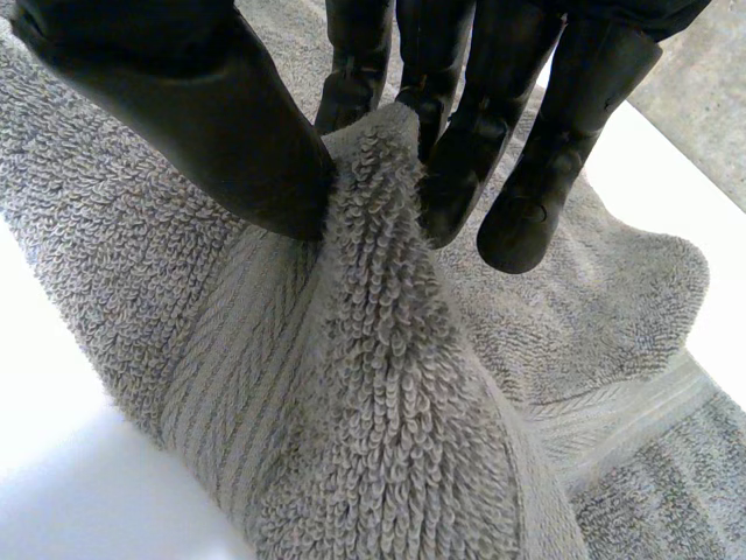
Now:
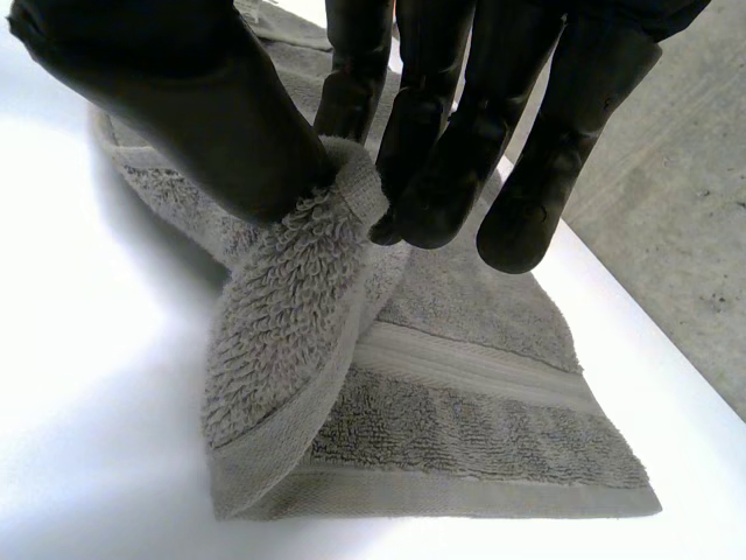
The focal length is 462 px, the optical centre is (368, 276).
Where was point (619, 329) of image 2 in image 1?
[680, 190]
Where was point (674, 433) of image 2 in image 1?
[740, 279]
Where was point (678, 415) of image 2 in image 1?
[743, 265]
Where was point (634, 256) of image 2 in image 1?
[692, 116]
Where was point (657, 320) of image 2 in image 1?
[716, 180]
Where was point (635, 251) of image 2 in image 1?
[694, 111]
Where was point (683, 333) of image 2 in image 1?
[744, 190]
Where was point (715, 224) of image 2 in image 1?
out of view
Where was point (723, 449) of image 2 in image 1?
out of view
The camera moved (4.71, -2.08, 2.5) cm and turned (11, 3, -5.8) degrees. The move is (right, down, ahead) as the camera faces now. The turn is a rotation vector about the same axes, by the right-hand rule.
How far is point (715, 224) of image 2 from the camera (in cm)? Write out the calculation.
Match in image 1: out of view, so can't triangulate
Depth by eye ≈ 56.9 cm
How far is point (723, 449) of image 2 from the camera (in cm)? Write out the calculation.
Match in image 1: out of view, so can't triangulate
Depth by eye ≈ 44.9 cm
